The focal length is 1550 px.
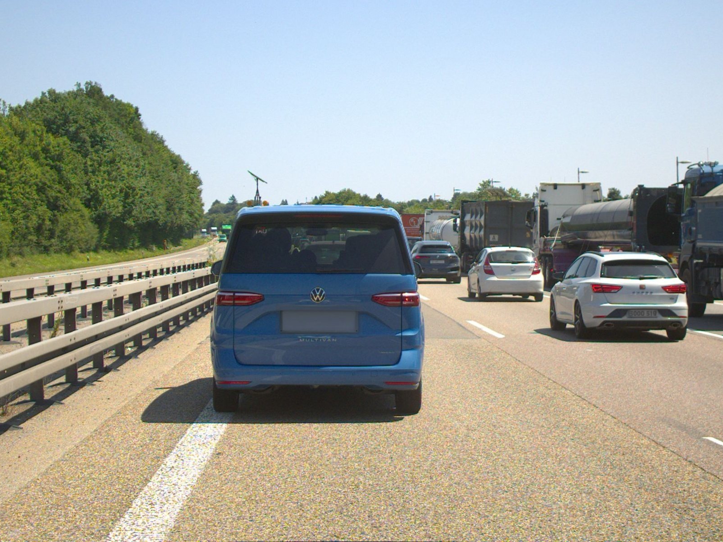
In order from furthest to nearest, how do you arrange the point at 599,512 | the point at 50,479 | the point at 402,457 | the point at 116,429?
the point at 116,429, the point at 402,457, the point at 50,479, the point at 599,512

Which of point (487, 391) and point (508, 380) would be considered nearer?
point (487, 391)

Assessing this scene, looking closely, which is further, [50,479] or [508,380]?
[508,380]

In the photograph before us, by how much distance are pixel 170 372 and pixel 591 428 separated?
6745mm

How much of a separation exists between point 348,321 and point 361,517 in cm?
441

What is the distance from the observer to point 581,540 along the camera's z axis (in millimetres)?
8193

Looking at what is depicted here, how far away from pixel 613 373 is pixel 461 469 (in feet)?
27.2

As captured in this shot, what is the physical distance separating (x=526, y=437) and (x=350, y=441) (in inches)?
58.1

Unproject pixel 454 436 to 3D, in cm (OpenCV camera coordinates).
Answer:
(74, 132, 1243)

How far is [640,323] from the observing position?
24.0m

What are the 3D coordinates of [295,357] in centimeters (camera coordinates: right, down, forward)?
(-55, 72, 1297)

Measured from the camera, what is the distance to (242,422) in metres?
13.4

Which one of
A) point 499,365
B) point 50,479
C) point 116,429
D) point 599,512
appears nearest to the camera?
point 599,512

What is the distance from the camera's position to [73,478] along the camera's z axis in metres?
10.0

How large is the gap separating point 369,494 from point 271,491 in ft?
1.99

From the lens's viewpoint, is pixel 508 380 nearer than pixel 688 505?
No

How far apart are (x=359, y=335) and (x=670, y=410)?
3.36m

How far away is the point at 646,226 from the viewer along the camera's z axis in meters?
41.7

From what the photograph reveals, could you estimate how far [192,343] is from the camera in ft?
77.5

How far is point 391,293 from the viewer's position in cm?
1298

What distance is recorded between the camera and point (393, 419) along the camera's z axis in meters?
13.6

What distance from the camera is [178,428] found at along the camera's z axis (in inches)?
506

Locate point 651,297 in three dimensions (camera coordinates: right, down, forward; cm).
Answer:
(450, 42, 2412)
